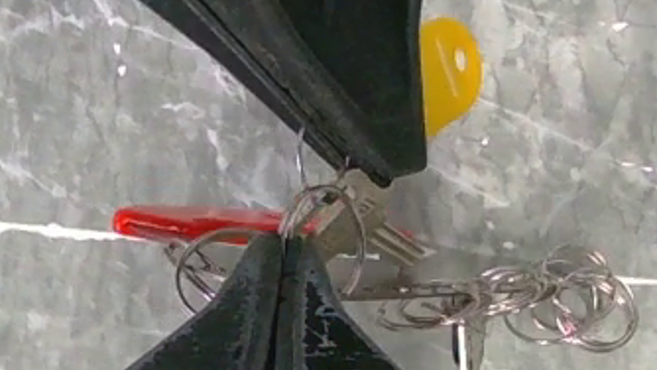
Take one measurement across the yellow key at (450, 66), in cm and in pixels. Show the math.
Physical span ~ 2.2 cm
Edge pixels: (448, 18), (454, 120)
Apparent span = sqrt((454 - 448)**2 + (120 - 18)**2) = 102 px
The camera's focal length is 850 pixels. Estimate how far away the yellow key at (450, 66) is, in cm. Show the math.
Depth = focal length * physical span / apparent span = 850 * 2.2 / 102 = 18.3 cm
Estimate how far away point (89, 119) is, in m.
0.36
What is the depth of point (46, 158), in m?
0.36
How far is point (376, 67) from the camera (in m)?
0.16
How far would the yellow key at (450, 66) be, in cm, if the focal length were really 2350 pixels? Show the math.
Depth = focal length * physical span / apparent span = 2350 * 2.2 / 102 = 50.7 cm
